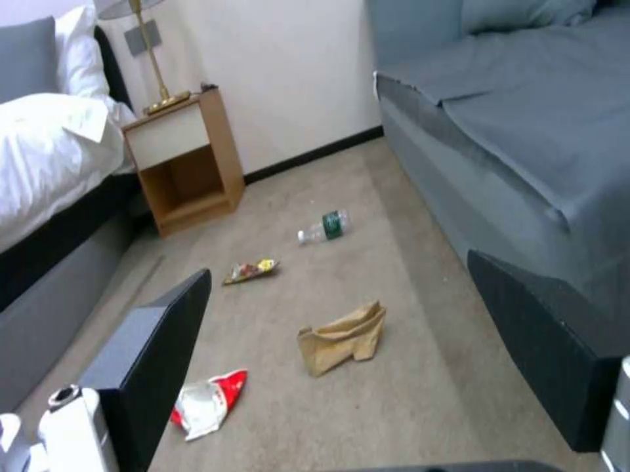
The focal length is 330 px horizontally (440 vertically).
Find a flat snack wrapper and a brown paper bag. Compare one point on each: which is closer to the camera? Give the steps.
Flat snack wrapper: at (250, 271), depth: about 105.8 cm
Brown paper bag: at (342, 338), depth: about 66.2 cm
Comparison: 66.2 < 105.8
Closer: brown paper bag
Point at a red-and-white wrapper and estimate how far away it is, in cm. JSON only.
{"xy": [207, 403], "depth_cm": 65.7}
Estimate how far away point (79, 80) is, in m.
1.509
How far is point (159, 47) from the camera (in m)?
1.674
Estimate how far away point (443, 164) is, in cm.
68.5
